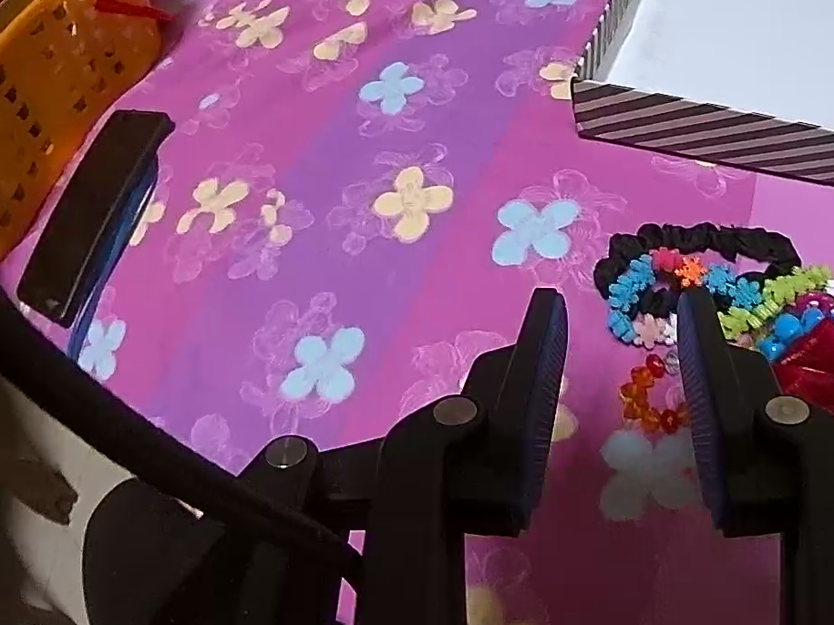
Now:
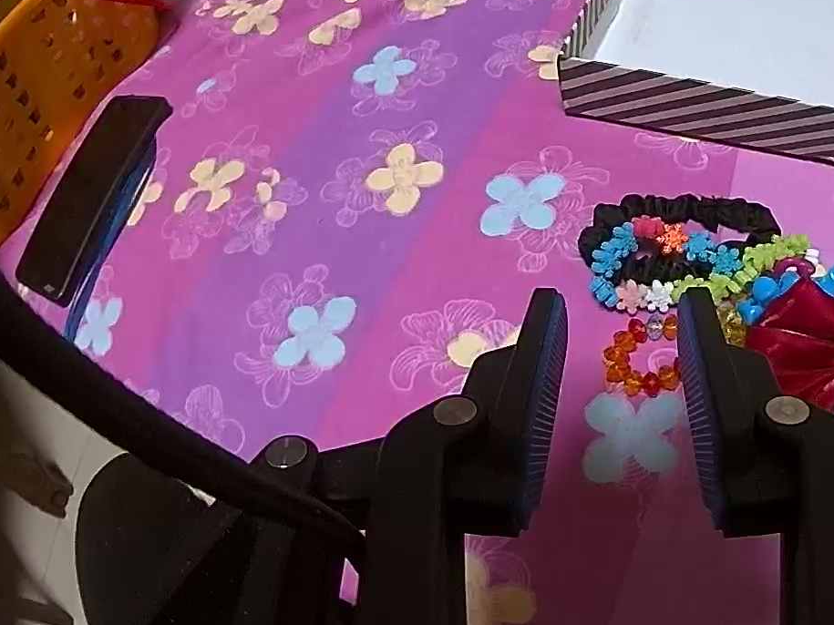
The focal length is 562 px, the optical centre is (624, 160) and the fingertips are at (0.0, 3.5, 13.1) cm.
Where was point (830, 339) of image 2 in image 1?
out of view
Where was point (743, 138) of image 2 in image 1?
[762, 162]
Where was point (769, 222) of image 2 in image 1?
[790, 253]
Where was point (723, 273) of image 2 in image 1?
[743, 307]
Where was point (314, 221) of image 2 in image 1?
[320, 247]
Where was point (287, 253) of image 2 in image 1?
[293, 280]
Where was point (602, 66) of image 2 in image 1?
[616, 90]
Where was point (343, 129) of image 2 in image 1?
[349, 150]
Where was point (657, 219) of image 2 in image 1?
[676, 250]
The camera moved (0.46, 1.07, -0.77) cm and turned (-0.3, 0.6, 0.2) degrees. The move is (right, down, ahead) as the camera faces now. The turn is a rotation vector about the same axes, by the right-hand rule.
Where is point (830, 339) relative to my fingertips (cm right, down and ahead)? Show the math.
In image 1: out of view, so can't triangulate
Depth ≈ 18.2 cm
Right of the camera ≈ 7.3 cm
Down from the camera ≈ 6.3 cm
From the fingertips = (right, down, depth) - fingertips = (7.3, 6.3, 18.2) - (0.0, 3.5, 13.1) = (7.3, 2.8, 5.1) cm
Between the fingers? no
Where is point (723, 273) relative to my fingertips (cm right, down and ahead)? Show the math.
In image 1: (743, 307)
Lens distortion: too large to triangulate
Depth ≈ 21.6 cm
Right of the camera ≈ 3.9 cm
Down from the camera ≈ 4.5 cm
From the fingertips = (right, down, depth) - fingertips = (3.9, 4.5, 21.6) - (0.0, 3.5, 13.1) = (3.9, 1.0, 8.5) cm
Between the fingers? no
